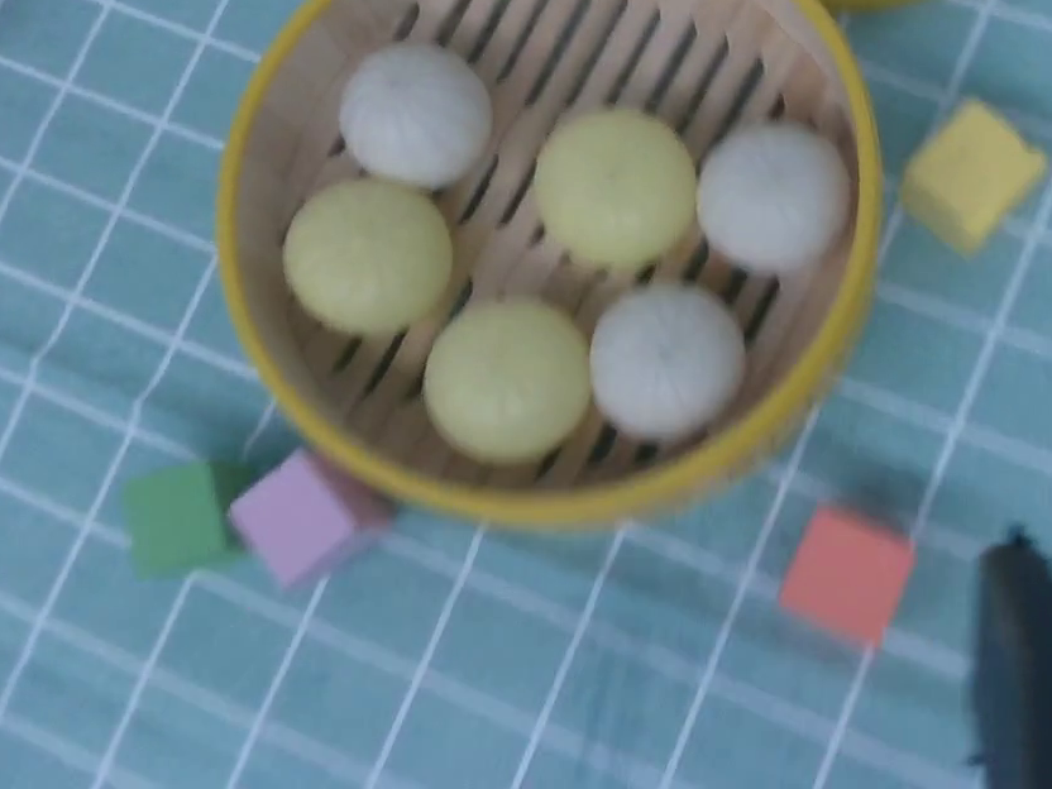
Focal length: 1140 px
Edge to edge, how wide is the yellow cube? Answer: 4.4 centimeters
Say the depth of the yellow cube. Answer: 39.2 centimeters
